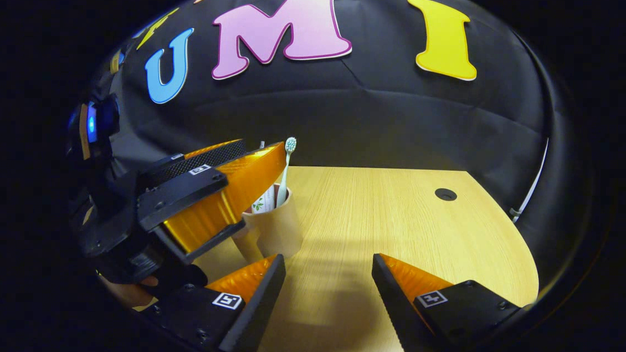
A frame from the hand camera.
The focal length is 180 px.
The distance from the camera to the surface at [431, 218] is 10 inches.
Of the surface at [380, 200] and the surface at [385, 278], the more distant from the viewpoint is the surface at [380, 200].
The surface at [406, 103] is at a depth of 14 inches.
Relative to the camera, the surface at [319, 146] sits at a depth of 19 inches.
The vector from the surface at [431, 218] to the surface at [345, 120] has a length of 12 inches.
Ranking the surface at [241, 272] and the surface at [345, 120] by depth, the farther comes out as the surface at [345, 120].
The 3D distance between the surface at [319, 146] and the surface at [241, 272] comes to 16 inches.
